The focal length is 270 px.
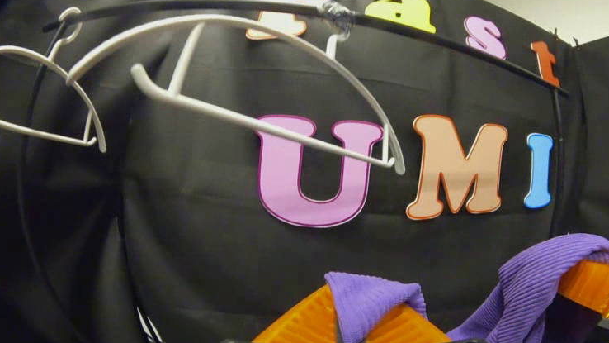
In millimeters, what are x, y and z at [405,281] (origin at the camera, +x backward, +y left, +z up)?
(-616, -257, -342)

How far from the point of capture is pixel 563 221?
1.689 ft

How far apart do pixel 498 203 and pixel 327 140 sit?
0.546 meters

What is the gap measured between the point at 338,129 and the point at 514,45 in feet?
2.653

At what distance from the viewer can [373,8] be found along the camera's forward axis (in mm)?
635

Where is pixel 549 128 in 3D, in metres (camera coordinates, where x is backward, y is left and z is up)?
(-0.569, -0.783, 0.146)

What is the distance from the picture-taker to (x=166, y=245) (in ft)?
1.861

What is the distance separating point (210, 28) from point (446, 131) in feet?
2.441

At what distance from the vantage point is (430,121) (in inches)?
23.61

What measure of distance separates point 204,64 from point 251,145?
29.7cm

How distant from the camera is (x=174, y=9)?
209mm

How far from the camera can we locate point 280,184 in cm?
61.2

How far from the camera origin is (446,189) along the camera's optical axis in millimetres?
612

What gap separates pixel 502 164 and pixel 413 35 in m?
0.602

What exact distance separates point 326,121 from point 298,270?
0.416m

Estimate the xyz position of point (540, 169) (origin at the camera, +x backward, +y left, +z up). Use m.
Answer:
(-0.577, -0.721, -0.010)

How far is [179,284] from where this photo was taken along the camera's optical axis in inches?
22.25

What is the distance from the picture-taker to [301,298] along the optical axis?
0.606 meters
